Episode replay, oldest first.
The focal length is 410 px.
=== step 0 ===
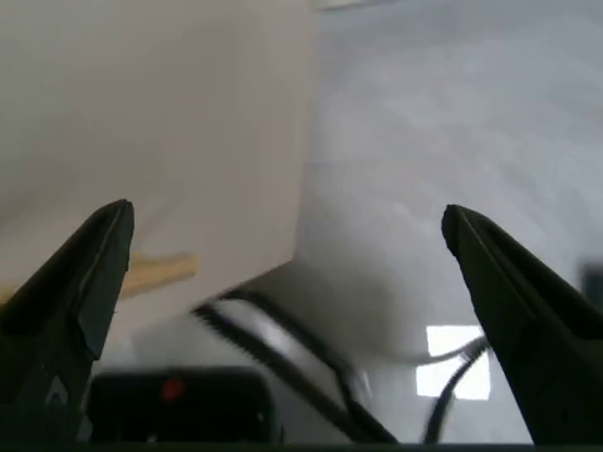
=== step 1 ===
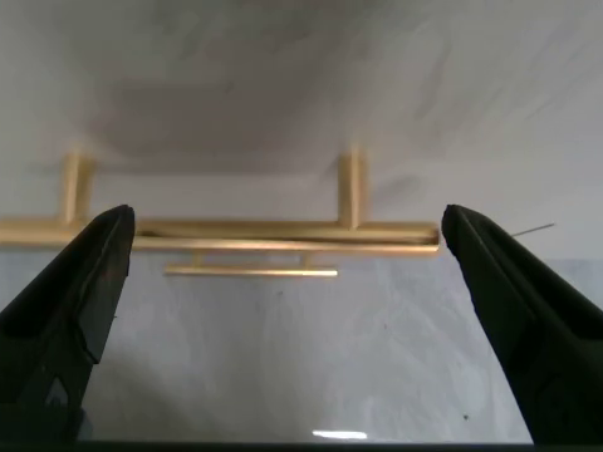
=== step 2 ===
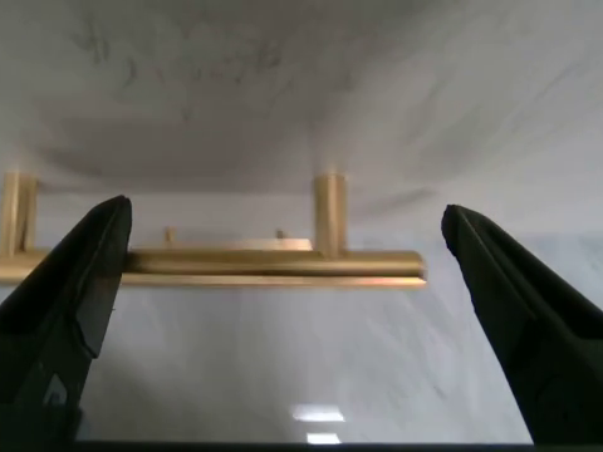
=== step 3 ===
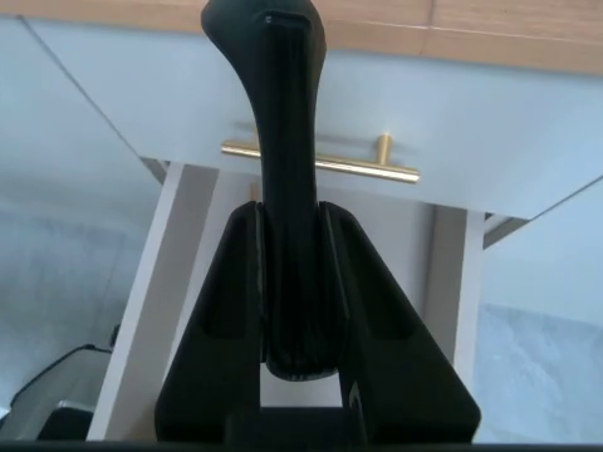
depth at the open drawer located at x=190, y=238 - 0.55 metres
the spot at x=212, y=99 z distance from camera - 0.30 metres
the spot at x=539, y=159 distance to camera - 0.32 metres
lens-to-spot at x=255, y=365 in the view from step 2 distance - 0.57 metres
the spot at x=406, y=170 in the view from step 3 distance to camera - 0.33 metres
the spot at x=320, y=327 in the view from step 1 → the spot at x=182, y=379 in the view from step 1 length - 0.21 metres
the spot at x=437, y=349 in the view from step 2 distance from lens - 0.61 metres
